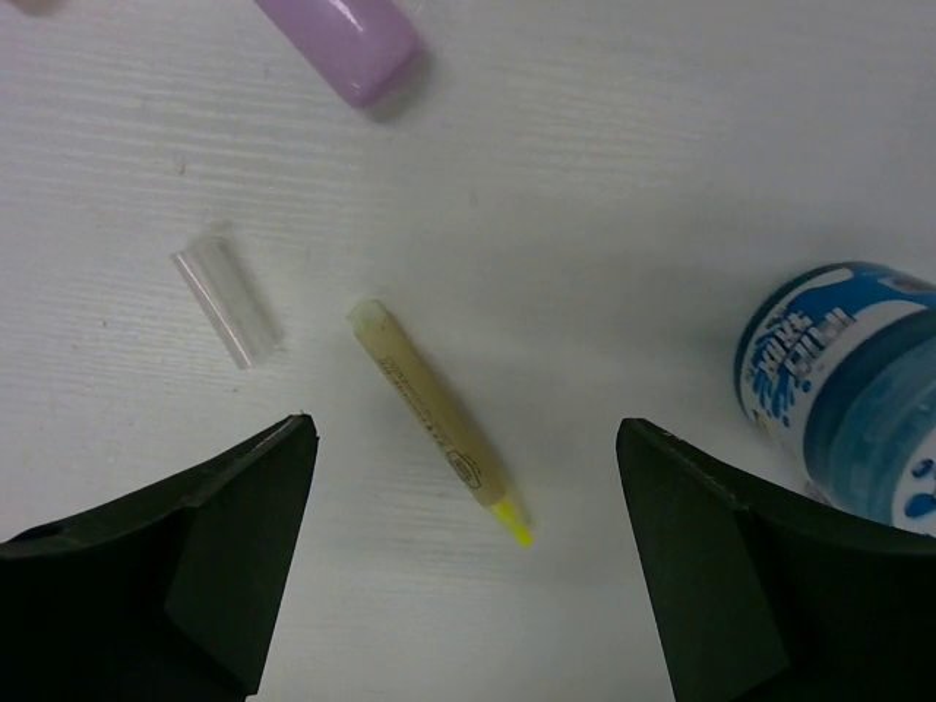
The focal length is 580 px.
In which direction and by how much should the end effector translate sideways to align with the yellow-tipped highlighter at [378, 332]? No need to be exact. Left: 26 millimeters.
Estimate how much forward motion is left before the fingertips draw even with the purple-pink highlighter at [361, 44]. No need to be exact. 57 millimeters.
teleop check: sideways distance from claw to the purple-pink highlighter at [361, 44]? No need to be exact. Left: 24 millimeters.
What advance is still needed to bring the fingertips level with the yellow-tipped highlighter at [378, 332]? No need to be exact. 36 millimeters.
